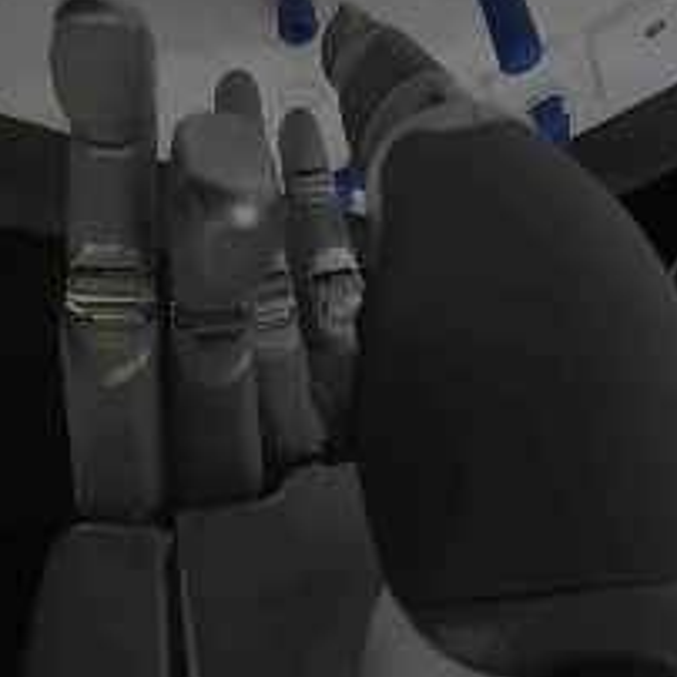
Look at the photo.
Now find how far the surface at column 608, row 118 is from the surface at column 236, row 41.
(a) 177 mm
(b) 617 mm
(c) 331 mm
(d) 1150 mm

(c) 331 mm

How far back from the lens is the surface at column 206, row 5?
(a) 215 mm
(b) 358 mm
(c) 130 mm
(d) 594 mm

(c) 130 mm

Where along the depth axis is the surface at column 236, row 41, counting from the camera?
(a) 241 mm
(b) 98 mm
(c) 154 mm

(c) 154 mm

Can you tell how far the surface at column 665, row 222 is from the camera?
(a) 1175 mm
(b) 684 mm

(a) 1175 mm

